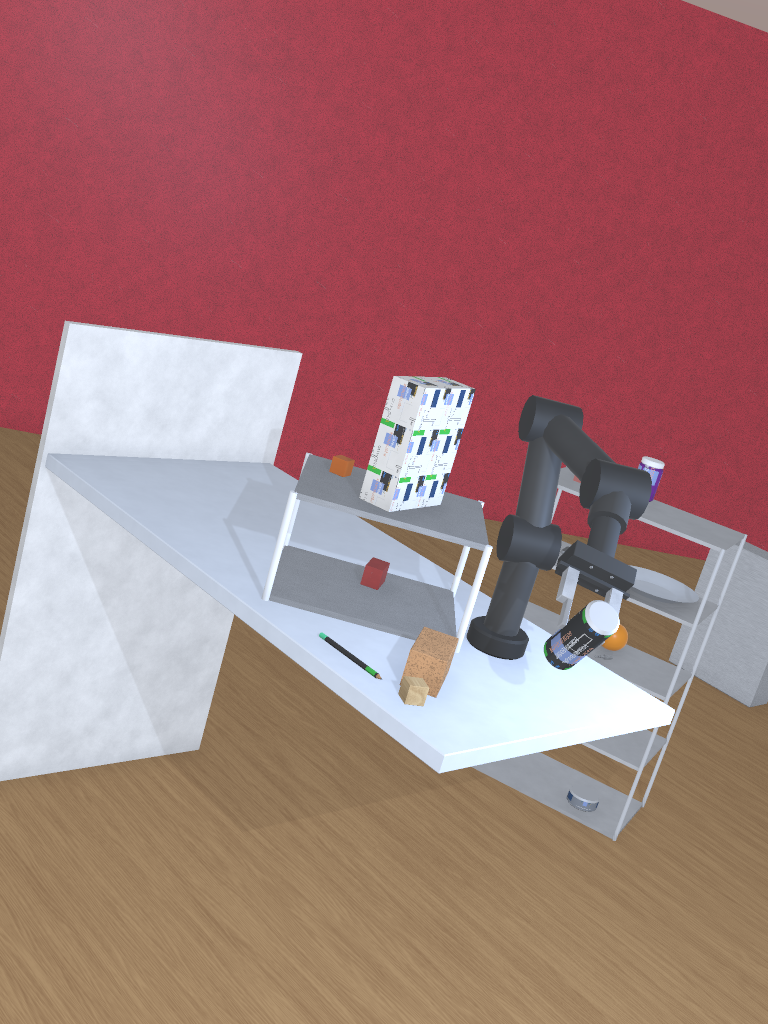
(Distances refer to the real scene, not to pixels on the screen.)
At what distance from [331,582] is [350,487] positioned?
0.181 meters

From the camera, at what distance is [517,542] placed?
6.428 ft

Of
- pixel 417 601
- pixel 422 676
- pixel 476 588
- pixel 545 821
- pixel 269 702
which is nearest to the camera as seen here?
pixel 422 676

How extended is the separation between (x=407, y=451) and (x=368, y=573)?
0.292m

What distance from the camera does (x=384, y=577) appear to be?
7.104 ft

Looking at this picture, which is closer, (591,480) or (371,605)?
(591,480)

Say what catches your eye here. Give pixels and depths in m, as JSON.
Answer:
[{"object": "block", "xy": [413, 691], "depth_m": 1.729}]

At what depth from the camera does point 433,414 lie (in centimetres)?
195.5

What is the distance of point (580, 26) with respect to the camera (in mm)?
5201

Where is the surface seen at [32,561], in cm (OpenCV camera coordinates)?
(-72.3, 10.2, 246.8)

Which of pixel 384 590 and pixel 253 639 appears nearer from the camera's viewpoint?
pixel 384 590

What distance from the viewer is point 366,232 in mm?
5258

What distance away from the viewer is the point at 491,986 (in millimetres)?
2425

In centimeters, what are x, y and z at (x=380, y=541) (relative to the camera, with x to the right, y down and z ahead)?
(-0.7, 6.0, 244.7)

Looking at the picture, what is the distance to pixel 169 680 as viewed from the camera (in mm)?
2845

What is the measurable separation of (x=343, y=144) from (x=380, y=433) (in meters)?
3.463

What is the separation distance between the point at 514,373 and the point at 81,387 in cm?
353.4

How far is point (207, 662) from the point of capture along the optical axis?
2904 mm
